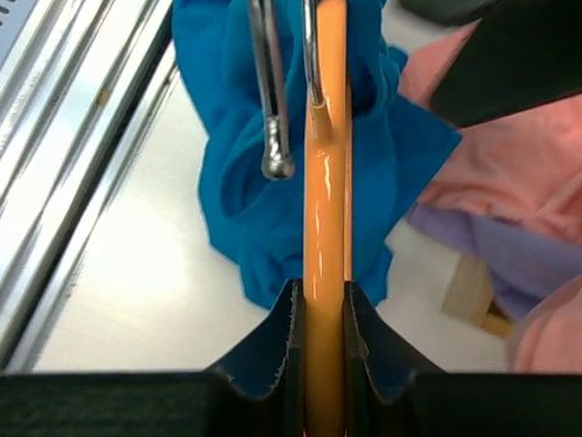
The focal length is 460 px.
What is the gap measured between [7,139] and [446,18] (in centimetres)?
39.0

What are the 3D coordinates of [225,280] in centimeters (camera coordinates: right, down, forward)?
(-5.6, 5.3, 40.4)

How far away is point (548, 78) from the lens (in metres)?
0.117

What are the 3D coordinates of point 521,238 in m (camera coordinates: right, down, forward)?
(0.162, 0.014, 0.312)

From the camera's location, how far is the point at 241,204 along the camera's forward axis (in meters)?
0.328

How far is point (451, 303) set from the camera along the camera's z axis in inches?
16.72

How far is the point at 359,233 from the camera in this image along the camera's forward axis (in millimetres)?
349

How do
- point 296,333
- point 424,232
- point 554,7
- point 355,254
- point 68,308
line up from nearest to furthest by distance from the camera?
point 296,333 < point 554,7 < point 355,254 < point 68,308 < point 424,232

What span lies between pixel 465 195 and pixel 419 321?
13.2 centimetres

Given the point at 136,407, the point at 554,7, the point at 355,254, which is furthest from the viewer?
the point at 355,254

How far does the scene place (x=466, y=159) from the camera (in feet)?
1.309

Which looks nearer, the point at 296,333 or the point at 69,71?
the point at 296,333

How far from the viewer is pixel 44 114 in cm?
38.6

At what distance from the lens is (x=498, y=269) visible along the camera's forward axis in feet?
1.085

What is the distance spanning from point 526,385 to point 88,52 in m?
0.431

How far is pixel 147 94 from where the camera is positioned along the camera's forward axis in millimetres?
400

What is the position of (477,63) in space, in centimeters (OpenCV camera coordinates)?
(5.2, -4.3, 12.6)

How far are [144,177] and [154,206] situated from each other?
2.6 cm

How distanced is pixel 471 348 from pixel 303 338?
39.5 centimetres

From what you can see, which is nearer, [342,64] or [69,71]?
[342,64]

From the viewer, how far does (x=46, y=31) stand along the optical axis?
0.389 meters

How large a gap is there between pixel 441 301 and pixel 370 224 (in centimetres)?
14.4

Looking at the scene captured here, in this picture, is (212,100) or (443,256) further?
(443,256)
